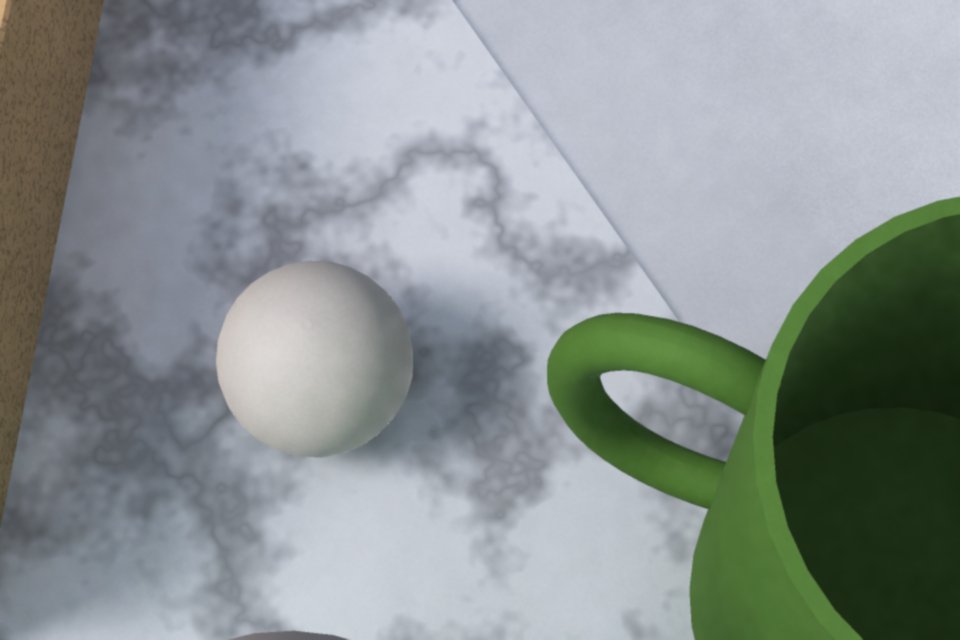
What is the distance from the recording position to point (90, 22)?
0.44 m

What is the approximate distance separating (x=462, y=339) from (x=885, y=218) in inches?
3.86

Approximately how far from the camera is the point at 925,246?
320 millimetres

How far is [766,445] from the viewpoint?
29.6cm

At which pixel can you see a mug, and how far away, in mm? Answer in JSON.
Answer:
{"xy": [829, 444], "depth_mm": 406}

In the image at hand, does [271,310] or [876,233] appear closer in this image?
[876,233]

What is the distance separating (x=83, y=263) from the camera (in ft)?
1.40

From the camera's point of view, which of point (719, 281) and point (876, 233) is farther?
point (719, 281)

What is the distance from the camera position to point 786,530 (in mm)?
292

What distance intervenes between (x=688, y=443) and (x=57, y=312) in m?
0.14

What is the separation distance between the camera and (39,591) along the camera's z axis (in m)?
0.40

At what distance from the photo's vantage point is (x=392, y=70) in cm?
44.2

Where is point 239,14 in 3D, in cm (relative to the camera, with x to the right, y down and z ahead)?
(-5.6, -7.1, 44.7)

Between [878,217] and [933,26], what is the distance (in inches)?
1.98

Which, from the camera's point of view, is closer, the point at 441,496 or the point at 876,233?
the point at 876,233

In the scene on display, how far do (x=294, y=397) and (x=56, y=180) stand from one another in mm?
85

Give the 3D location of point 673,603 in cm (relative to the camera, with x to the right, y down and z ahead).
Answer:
(4.0, 5.8, 39.8)

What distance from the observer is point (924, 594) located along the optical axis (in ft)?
1.29
